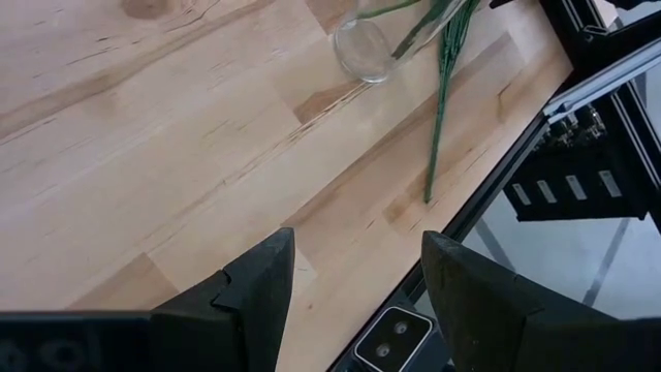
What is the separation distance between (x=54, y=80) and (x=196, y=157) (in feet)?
0.259

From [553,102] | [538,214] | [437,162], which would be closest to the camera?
[437,162]

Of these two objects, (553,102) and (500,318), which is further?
(553,102)

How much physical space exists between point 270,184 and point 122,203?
8.3 cm

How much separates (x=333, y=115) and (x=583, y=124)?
405mm

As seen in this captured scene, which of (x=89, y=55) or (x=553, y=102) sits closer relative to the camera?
(x=89, y=55)

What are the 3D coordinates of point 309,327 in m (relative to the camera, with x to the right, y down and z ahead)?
(-0.015, 0.090, 0.218)

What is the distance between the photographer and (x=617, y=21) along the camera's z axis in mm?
433

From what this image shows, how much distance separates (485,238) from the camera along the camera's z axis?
154.8 cm

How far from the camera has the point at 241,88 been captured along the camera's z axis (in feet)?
0.715

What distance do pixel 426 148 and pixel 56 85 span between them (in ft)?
0.826

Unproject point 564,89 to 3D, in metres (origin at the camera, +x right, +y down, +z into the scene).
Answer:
(0.283, -0.121, 0.404)

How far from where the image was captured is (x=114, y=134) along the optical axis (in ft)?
0.595

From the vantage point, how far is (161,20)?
201 millimetres

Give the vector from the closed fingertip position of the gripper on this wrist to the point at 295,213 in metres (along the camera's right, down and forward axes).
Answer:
(-0.035, -0.003, 0.115)

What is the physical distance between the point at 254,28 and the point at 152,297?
0.180m

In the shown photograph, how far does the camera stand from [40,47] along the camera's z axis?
0.172 m

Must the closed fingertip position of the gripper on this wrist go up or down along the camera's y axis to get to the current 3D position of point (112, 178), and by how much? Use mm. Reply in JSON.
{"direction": "up", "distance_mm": 25}

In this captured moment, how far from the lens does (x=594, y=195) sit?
0.486m

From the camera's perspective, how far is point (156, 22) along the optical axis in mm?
199

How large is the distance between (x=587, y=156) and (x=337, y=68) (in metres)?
0.413

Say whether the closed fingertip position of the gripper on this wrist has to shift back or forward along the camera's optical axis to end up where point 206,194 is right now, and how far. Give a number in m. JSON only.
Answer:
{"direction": "forward", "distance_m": 0.090}

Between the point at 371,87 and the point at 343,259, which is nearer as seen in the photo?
the point at 343,259

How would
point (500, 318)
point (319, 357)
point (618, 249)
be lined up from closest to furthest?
point (500, 318)
point (319, 357)
point (618, 249)

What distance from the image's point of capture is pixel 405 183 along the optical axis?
27.1cm

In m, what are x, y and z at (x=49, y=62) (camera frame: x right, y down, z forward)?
(-0.148, -0.066, 0.172)

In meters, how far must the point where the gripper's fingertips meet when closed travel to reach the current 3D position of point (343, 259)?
0.130
